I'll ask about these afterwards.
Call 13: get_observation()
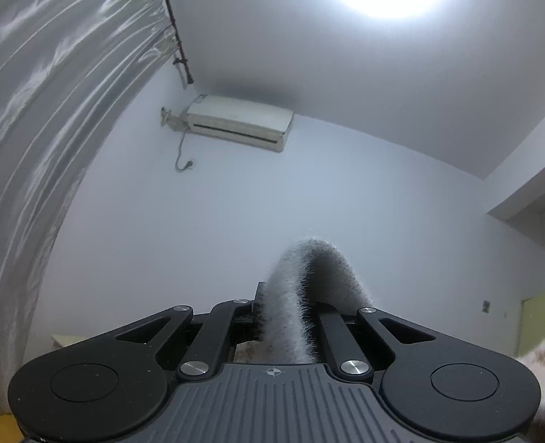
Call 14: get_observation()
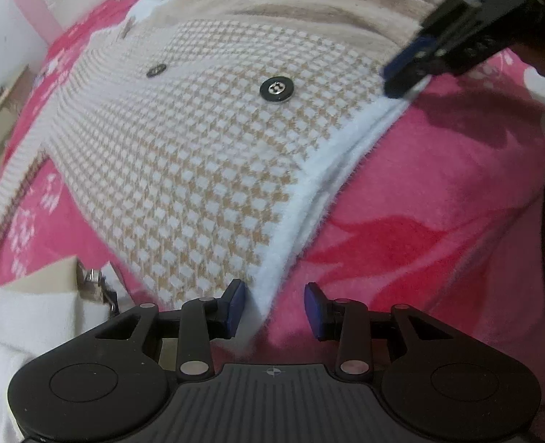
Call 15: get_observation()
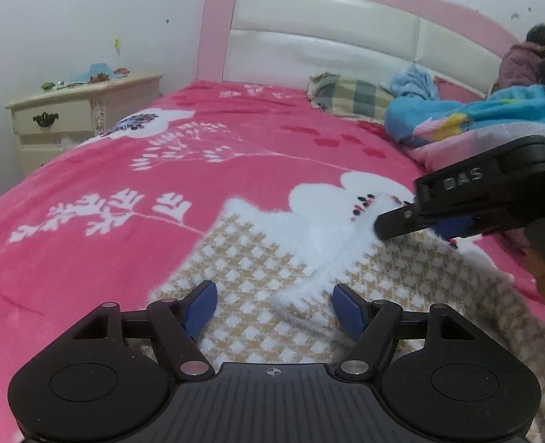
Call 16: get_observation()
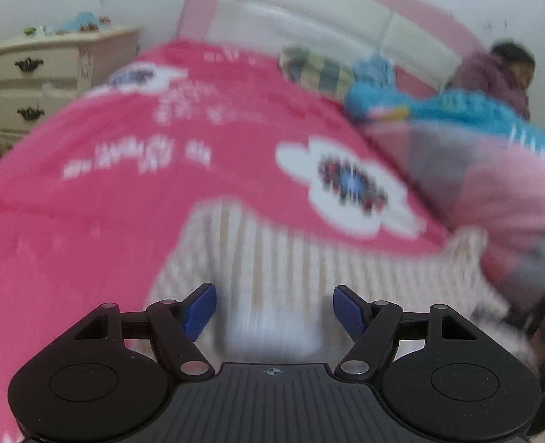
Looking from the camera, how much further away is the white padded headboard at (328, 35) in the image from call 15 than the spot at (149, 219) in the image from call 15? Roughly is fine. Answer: 0.5 metres
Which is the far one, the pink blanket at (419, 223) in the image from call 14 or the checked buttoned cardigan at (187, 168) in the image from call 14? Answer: the checked buttoned cardigan
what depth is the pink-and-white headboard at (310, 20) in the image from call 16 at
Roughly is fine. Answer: 0.7 metres
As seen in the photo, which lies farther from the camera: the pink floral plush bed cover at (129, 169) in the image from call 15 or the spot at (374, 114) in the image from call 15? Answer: the spot at (374, 114) in the image from call 15
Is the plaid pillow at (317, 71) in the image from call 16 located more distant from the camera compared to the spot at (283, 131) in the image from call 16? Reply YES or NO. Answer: YES
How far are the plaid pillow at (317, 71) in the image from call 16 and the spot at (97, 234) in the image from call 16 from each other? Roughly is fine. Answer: 0.7 metres
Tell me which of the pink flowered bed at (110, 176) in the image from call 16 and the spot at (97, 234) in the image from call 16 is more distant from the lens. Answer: the pink flowered bed at (110, 176) in the image from call 16
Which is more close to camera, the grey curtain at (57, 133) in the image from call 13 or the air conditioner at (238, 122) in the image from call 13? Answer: the grey curtain
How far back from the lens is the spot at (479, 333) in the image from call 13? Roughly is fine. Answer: 1.3 metres
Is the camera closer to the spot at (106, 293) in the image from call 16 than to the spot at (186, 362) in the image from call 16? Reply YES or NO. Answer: NO
